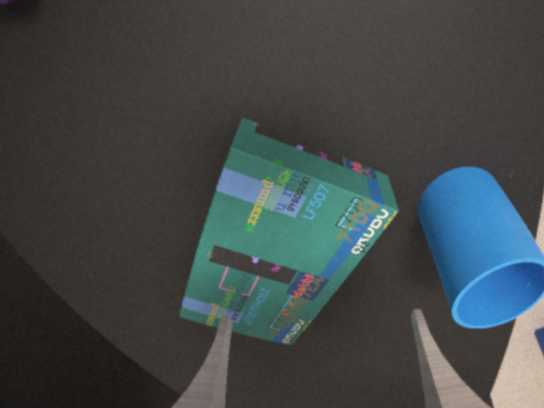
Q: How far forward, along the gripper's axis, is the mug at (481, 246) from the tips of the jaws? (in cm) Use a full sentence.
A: In the pointing direction, the distance still to close between the jaws and the mug at (481, 246) is 5.9 cm.
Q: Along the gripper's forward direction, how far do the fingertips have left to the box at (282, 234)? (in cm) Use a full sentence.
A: Along where the gripper points, the separation between its tips and the box at (282, 234) is 9.2 cm.
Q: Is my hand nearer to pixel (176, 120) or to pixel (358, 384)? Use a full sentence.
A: Measured against pixel (176, 120) and pixel (358, 384), the gripper tips sit closer to pixel (176, 120).
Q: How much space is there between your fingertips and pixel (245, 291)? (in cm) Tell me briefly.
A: Straight-line range from the fingertips to pixel (245, 291): 14.7 cm.
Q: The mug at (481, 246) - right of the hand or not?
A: yes
